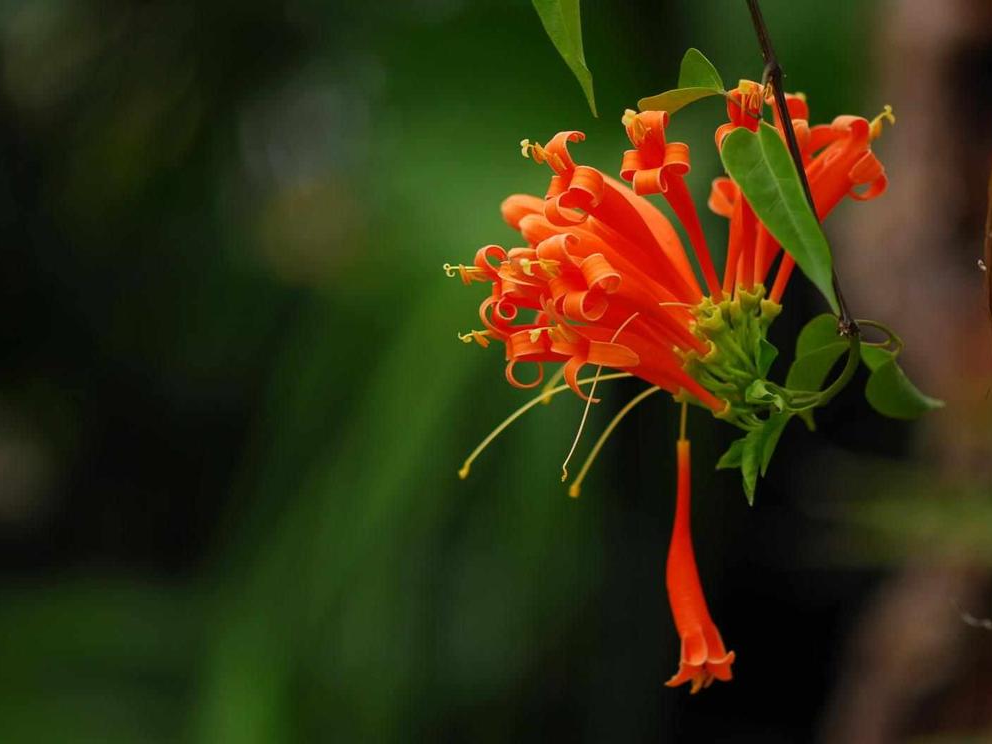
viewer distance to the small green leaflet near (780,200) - 32.9 centimeters.
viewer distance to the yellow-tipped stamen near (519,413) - 43.2 centimeters.
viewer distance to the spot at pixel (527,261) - 38.2 centimeters.
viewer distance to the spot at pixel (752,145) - 33.5 centimeters.
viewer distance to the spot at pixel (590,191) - 37.3 centimeters.
